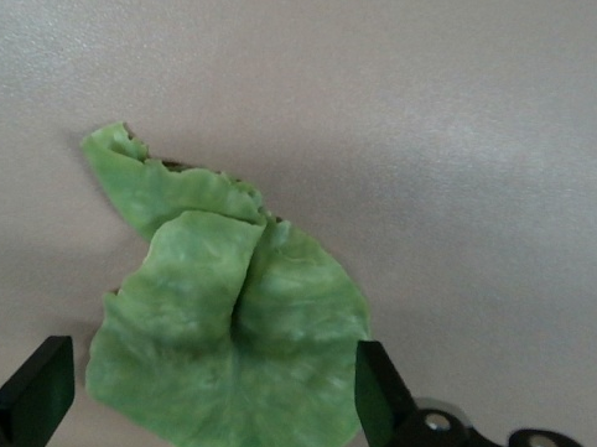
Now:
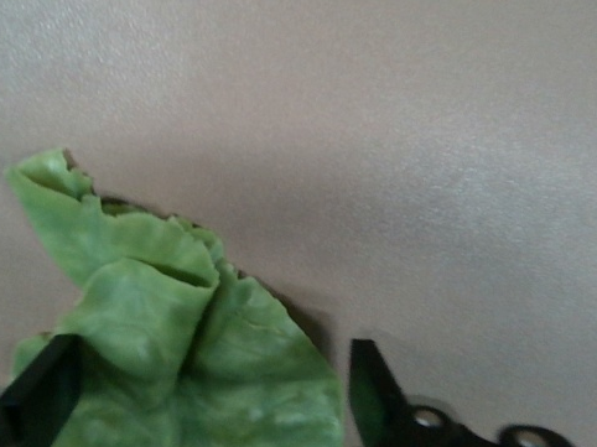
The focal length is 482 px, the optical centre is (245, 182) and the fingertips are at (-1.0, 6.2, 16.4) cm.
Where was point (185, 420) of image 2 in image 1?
[240, 344]
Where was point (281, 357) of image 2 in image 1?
[318, 282]
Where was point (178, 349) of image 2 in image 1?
[235, 283]
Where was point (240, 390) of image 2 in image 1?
[284, 315]
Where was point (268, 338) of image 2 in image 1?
[306, 268]
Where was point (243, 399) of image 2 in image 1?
[287, 323]
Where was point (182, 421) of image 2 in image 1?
[238, 345]
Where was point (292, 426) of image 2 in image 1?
[329, 342]
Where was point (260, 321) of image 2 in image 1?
[297, 255]
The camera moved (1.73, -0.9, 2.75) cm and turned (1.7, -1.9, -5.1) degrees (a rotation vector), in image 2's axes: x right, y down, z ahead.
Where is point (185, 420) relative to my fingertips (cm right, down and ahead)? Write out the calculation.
Match in image 1: (240, 344)
Lens distortion: small
With the camera's turn undone = (240, 344) rotated by (-1.7, 1.9, 5.1) degrees = (241, 360)
Disparity in y = 360 − 420 = -60 px
Pixels from centre = 360 − 182 = 178 px
Depth = (focal length × move down − pixels from centre × move ahead) ÷ disparity = (482 × (-0.9) − 178 × 2.75) ÷ (-60) = (-433.8 − 489.5) ÷ (-60) = -923.3 ÷ (-60) = 15.4 cm
Right of the camera = (x − centre x) × depth ÷ focal length = (185 − 245) × 15.4 ÷ 482 = -1.9 cm
Down from the camera = (y − centre y) × depth ÷ focal length = (420 − 182) × 15.4 ÷ 482 = 7.6 cm
From the fingertips = (right, down, depth) − fingertips = (-1.9, 7.6, 15.4) − (-1.0, 6.2, 16.4) = (-0.9, 1.4, -1.0) cm
Between the fingers? maybe
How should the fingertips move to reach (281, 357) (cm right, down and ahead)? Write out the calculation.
Match in image 1: (318, 282)
Lens distortion: small
With the camera's turn undone = (318, 282) rotated by (-1.7, 1.9, 5.1) degrees = (325, 304)
Disparity in y = 304 − 357 = -53 px
Pixels from centre = 304 − 182 = 122 px
Depth = (focal length × move down − pixels from centre × move ahead) ÷ disparity = (482 × (-0.9) − 122 × 2.75) ÷ (-53) = (-433.8 − 335.5) ÷ (-53) = -769.3 ÷ (-53) = 14.5 cm
Right of the camera = (x − centre x) × depth ÷ focal length = (281 − 245) × 14.5 ÷ 482 = 1.1 cm
Down from the camera = (y − centre y) × depth ÷ focal length = (357 − 182) × 14.5 ÷ 482 = 5.3 cm
From the fingertips = (right, down, depth) − fingertips = (1.1, 5.3, 14.5) − (-1.0, 6.2, 16.4) = (2.1, -0.9, -1.9) cm
Between the fingers? maybe
